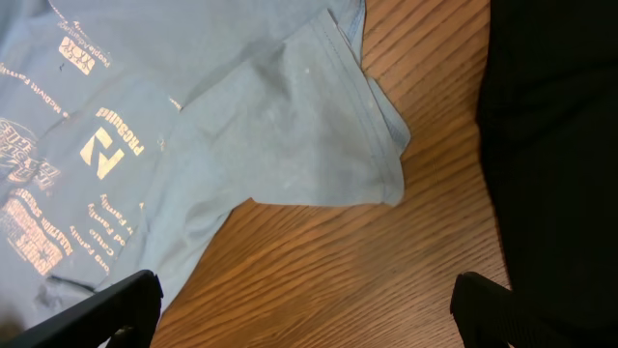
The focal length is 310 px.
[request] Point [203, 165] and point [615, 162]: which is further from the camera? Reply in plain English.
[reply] Point [203, 165] is the more distant one.
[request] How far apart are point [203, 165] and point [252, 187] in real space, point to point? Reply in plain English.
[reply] Around 0.050 metres.
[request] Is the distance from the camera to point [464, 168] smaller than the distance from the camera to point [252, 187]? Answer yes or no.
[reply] yes
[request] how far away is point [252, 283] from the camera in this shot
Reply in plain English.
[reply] 0.292 metres from the camera.
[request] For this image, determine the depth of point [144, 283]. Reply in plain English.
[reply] That's 0.086 metres.
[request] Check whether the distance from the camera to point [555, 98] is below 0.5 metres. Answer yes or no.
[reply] yes
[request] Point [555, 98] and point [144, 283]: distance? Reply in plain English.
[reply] That's roughly 0.245 metres.
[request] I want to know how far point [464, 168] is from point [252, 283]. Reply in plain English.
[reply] Around 0.207 metres, point to point.
